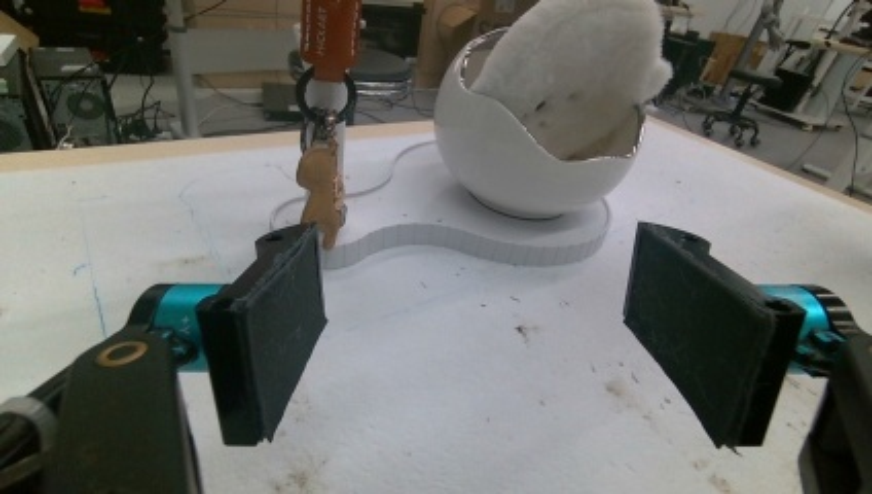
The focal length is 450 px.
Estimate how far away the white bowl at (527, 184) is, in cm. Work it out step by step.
Real span ~ 12.6 cm
Edge pixels: (441, 86), (615, 187)
Span in the image = sqrt((615 - 441)**2 + (187 - 86)**2) = 201 px
Distance = focal length * real span / span in the image = 450 * 12.6 / 201 = 28.2 cm
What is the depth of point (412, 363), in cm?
20.4
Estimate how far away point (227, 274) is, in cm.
23.1
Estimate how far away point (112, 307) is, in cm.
20.1
